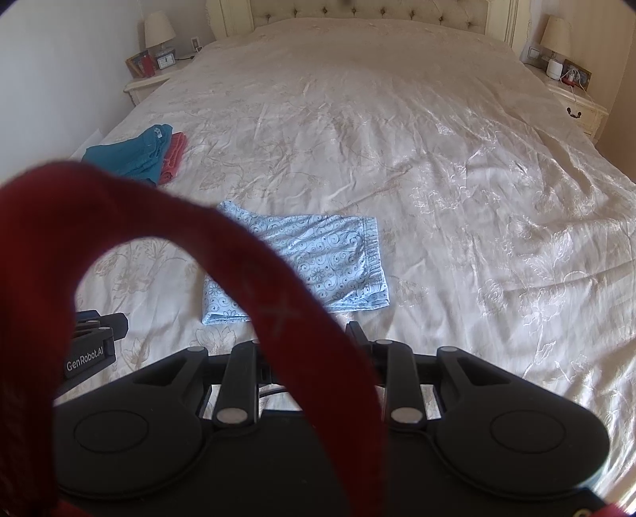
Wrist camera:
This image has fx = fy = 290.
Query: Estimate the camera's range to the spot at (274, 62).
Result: Approximately 961mm.
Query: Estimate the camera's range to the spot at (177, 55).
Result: Approximately 1413mm.
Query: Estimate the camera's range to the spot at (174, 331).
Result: Approximately 372mm.
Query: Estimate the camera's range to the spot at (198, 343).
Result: Approximately 359mm.
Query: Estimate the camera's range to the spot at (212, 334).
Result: Approximately 366mm.
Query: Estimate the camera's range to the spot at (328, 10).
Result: Approximately 1207mm.
